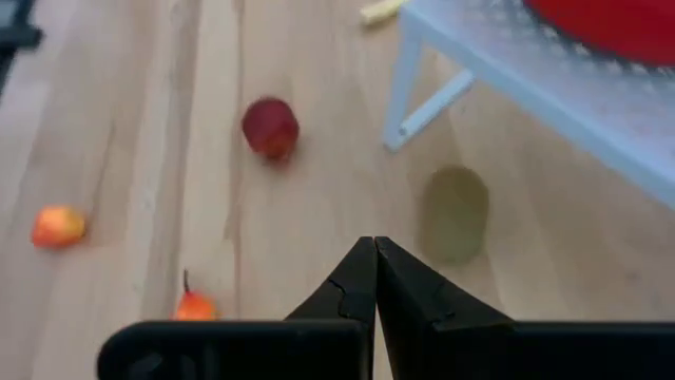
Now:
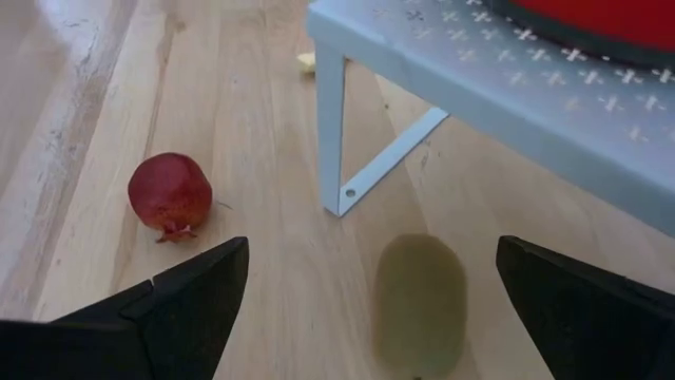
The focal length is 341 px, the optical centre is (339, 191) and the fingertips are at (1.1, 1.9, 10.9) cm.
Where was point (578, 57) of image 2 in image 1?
[584, 52]
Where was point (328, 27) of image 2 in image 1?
[415, 22]
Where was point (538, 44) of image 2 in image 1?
[558, 41]
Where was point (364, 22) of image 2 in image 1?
[441, 21]
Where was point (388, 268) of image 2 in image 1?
[435, 189]
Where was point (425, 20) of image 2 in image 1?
[483, 19]
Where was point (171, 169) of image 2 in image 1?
[276, 111]
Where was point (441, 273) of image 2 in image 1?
[473, 193]
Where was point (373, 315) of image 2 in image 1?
[418, 222]
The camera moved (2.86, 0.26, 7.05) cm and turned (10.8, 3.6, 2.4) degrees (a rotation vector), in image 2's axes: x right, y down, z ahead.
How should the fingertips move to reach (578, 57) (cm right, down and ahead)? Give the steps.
In image 1: (584, 52)
Lens distortion: small
Without the rotation = (584, 52) rotated by (-10.8, -3.6, -2.4) degrees = (536, 118)
Parallax in y = 118 − 57 = 61 px
Pixels from centre = 118 − 191 = -73 px
Depth = (focal length × move down − pixels from centre × move ahead) / parallax = (341 × 0.26 − (-73) × 7.05) / 61 = (88.66 − (-514.65)) / 61 = 603.31 / 61 = 9.9 cm
Right of the camera ≈ 7.1 cm
Down from the camera ≈ -4.0 cm
Offset = (right, down, depth) − fingertips = (7.1, -4.0, 9.9) − (1.1, 1.9, 10.9) = (6.0, -5.9, -1.0) cm
Between the fingers? no
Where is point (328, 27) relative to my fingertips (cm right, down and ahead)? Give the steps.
In image 1: (415, 22)
Lens distortion: small
Without the rotation = (415, 22) rotated by (-10.8, -3.6, -2.4) degrees = (383, 95)
Parallax in y = 95 − 27 = 68 px
Pixels from centre = 95 − 191 = -96 px
Depth = (focal length × move down − pixels from centre × move ahead) / parallax = (341 × 0.26 − (-96) × 7.05) / 68 = (88.66 − (-676.8)) / 68 = 765.46 / 68 = 11.3 cm
Right of the camera = (x − centre x) × depth / focal length = (328 − 339) × 11.3 / 341 = -0.4 cm
Down from the camera = (y − centre y) × depth / focal length = (27 − 191) × 11.3 / 341 = -5.4 cm
Offset = (right, down, depth) − fingertips = (-0.4, -5.4, 11.3) − (1.1, 1.9, 10.9) = (-1.5, -7.3, 0.4) cm
Between the fingers? no
